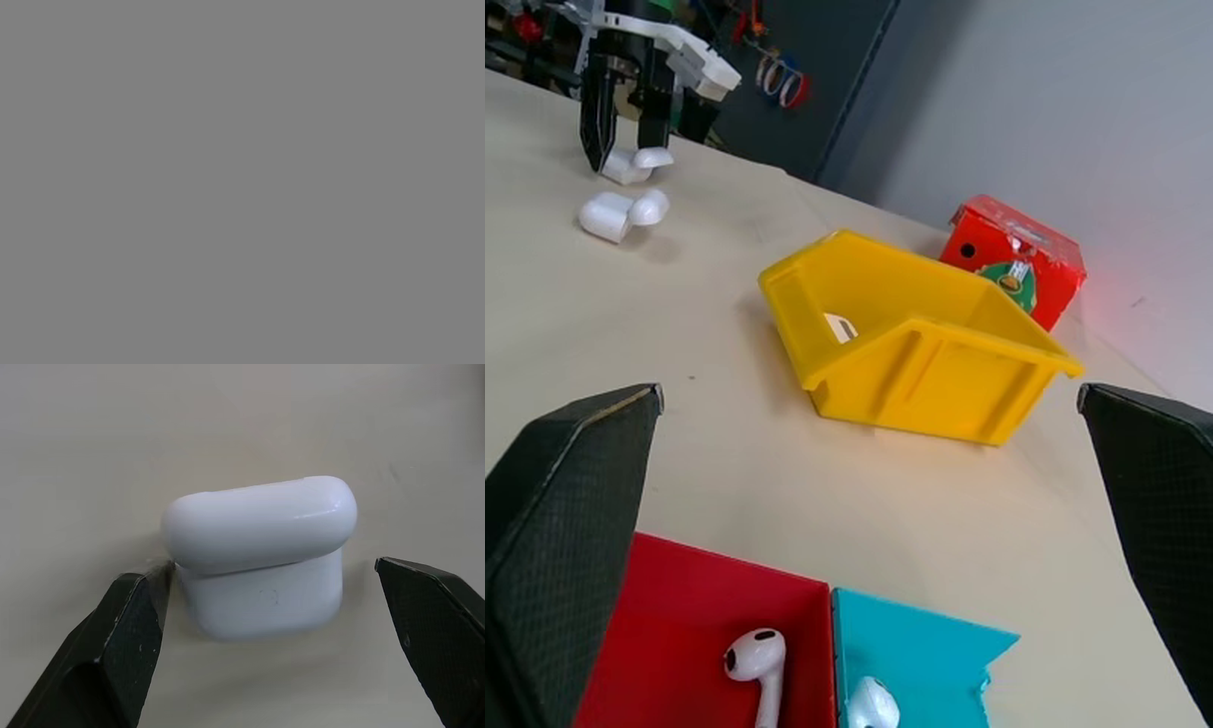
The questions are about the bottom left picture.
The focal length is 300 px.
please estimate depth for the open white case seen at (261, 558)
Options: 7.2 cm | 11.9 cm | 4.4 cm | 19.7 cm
7.2 cm
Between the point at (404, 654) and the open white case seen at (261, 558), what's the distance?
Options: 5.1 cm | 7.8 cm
5.1 cm
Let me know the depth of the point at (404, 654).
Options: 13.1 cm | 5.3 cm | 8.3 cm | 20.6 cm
8.3 cm
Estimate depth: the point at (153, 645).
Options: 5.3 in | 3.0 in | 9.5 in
3.0 in
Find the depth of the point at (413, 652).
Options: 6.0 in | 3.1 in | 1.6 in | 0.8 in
3.1 in
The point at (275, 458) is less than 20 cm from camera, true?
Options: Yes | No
Yes
